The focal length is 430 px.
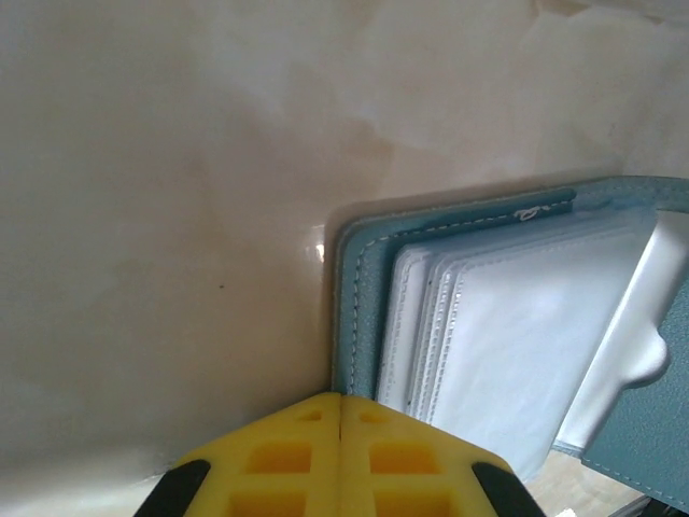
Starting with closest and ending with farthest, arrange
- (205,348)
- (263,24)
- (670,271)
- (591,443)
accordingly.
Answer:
(263,24)
(205,348)
(670,271)
(591,443)

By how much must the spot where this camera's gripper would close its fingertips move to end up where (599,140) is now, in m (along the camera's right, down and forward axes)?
(0.058, -0.061, 0.000)

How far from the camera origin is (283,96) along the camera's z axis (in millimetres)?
60

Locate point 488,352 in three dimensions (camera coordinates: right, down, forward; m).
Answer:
(0.033, 0.020, 0.092)

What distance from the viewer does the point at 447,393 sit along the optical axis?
3.64 inches

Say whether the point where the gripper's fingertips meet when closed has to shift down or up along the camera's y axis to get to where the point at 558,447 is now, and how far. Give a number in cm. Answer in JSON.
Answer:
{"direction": "down", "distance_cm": 3.0}

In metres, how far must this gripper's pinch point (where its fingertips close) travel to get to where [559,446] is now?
0.096

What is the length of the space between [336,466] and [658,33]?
10.4 centimetres

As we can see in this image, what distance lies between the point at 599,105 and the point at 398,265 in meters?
0.057

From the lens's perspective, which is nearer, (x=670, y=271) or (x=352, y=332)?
(x=352, y=332)

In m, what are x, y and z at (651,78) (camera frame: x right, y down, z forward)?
(0.069, -0.040, 0.091)

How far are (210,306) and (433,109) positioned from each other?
0.050m

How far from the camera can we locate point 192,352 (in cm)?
7.4

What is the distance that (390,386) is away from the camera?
0.289 feet

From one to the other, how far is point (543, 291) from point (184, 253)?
0.238ft

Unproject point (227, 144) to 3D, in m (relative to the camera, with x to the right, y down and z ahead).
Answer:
(-0.016, -0.017, 0.060)

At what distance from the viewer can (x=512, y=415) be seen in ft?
0.366

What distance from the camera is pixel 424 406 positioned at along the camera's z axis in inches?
3.63

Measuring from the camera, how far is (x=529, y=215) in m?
0.089

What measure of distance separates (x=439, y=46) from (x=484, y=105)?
0.015 metres

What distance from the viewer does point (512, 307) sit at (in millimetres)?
88

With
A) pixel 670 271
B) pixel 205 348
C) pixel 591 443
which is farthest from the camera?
pixel 591 443

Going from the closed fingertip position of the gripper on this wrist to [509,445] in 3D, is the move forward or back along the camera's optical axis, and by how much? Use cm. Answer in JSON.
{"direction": "forward", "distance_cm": 2.5}

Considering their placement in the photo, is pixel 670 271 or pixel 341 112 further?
pixel 670 271

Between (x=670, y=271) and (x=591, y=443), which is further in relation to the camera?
(x=591, y=443)

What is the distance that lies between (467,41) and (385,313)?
0.162ft

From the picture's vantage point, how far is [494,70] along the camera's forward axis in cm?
7.3
